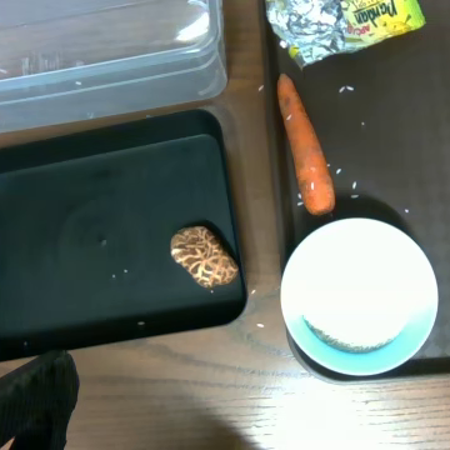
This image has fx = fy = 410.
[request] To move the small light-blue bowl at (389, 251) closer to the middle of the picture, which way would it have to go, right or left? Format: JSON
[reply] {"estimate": "left"}
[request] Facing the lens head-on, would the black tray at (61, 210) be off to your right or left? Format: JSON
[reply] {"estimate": "right"}
